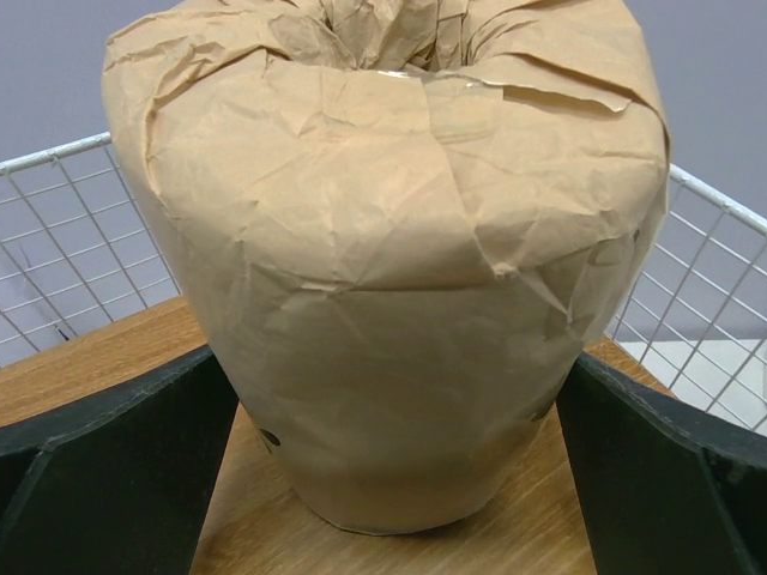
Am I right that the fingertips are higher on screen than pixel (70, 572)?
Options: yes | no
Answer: yes
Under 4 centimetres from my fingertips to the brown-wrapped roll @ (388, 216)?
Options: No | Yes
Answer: No
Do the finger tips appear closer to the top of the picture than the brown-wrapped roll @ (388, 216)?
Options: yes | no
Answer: no
